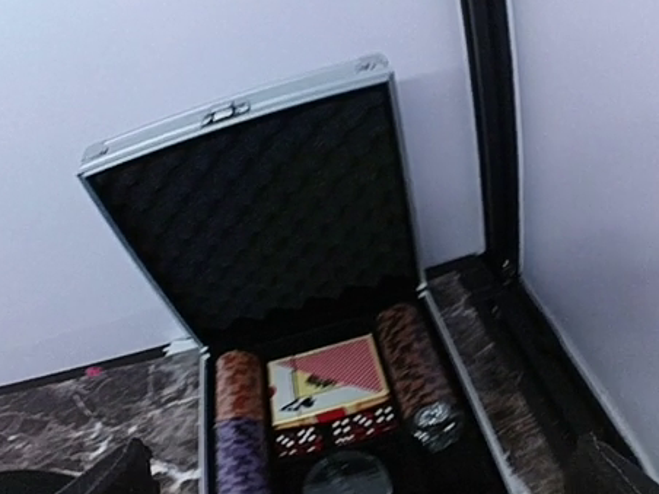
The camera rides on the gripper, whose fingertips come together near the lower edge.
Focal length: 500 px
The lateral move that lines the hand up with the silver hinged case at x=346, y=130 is 0.010 m left.
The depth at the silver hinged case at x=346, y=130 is 0.307 m.
